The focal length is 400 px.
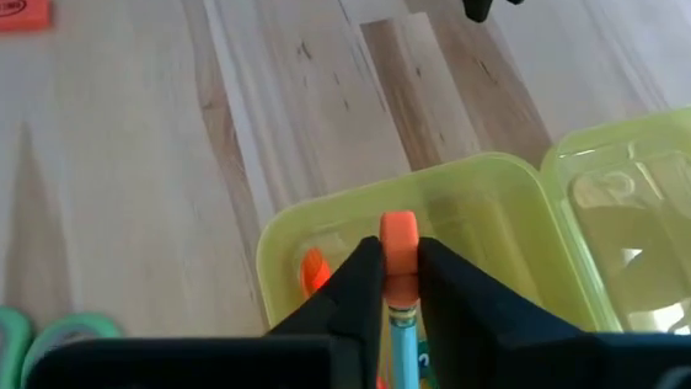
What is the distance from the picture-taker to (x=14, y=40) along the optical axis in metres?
0.235

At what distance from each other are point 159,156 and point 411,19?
0.571ft

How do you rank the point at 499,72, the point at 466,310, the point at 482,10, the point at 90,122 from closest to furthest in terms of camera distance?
the point at 466,310 < the point at 482,10 < the point at 90,122 < the point at 499,72

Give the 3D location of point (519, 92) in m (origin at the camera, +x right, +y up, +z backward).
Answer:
(0.109, 0.064, -0.243)

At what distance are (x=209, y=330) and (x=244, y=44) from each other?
0.162m

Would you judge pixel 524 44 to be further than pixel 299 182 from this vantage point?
Yes

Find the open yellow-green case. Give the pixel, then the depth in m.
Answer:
(482, 209), 0.222 m

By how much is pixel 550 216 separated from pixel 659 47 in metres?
0.153

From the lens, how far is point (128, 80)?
0.231 metres

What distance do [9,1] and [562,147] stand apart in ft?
1.095

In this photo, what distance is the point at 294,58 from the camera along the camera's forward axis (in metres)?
0.240

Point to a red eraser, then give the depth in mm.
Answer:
(1, 9), 232 mm

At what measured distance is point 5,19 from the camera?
0.757ft

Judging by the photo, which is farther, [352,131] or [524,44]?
[524,44]

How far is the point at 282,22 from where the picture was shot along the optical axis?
247 millimetres

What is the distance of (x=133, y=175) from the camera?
0.217 m

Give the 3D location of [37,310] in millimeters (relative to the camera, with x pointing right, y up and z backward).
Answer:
(-148, -56, -198)

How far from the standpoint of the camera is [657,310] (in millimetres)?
212

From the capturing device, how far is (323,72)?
23.9cm
